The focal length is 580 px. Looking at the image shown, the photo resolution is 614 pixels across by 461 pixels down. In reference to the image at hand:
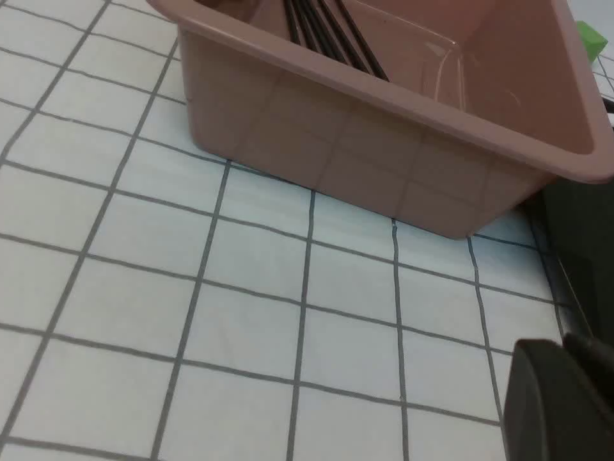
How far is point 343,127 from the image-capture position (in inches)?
10.78

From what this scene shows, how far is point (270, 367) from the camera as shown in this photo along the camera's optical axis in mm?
242

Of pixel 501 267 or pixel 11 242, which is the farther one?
pixel 501 267

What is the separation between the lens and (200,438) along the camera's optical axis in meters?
0.21

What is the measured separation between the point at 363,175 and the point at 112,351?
0.486 feet

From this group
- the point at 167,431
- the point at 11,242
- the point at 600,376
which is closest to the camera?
the point at 600,376

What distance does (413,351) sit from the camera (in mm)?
270

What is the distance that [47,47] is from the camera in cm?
33.3

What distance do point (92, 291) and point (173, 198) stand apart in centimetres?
6.5

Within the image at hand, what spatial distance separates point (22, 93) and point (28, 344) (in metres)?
0.15

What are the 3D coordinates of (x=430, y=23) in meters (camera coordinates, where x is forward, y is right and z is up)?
(0.497, 0.106, 0.178)

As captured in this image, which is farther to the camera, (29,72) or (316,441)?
(29,72)

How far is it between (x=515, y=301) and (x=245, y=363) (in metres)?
0.16

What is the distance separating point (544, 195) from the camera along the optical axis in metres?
0.36

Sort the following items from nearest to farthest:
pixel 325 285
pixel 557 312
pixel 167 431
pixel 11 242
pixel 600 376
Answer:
pixel 600 376 < pixel 167 431 < pixel 11 242 < pixel 325 285 < pixel 557 312

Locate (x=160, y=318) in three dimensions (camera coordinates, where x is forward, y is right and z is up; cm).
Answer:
(24.1, -6.0, -3.6)

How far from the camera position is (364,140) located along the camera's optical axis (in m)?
0.28

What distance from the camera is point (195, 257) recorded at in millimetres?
267

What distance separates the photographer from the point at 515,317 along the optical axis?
30.6 centimetres

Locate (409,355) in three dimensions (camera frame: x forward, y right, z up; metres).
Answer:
(0.268, 0.048, -0.058)

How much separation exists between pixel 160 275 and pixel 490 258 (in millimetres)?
186

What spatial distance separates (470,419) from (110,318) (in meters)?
0.16

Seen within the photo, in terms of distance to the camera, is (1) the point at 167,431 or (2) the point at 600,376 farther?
(1) the point at 167,431
